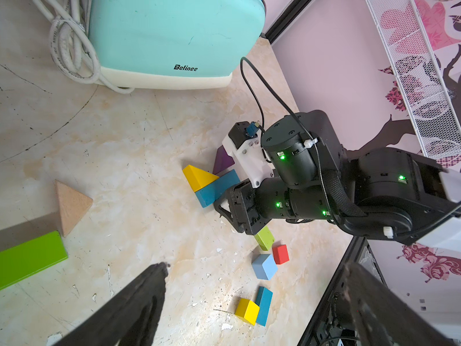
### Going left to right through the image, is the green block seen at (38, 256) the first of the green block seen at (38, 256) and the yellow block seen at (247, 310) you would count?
yes

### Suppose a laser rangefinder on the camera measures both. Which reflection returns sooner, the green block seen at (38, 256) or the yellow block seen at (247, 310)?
the green block

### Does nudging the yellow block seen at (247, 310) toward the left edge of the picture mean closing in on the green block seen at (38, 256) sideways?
yes

